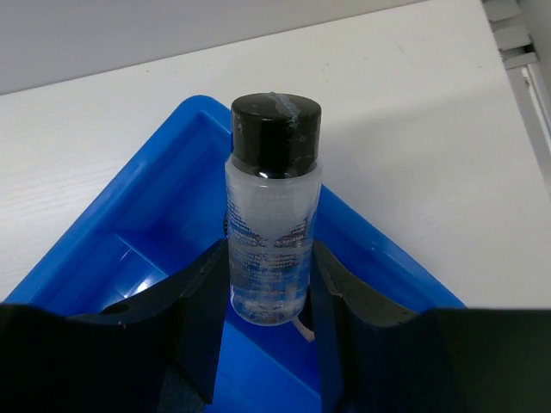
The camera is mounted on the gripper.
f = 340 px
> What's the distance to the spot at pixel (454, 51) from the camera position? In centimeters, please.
Roughly 29.3 centimeters from the viewpoint.
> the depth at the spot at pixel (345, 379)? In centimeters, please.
6.2 centimeters, roughly.
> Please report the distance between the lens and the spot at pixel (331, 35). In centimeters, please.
It's about 28.2 centimeters away.
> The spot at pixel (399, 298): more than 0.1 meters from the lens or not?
Yep.
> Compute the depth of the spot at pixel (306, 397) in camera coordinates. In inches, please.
Around 9.7 inches.
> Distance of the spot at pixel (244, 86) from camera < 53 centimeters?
Yep.
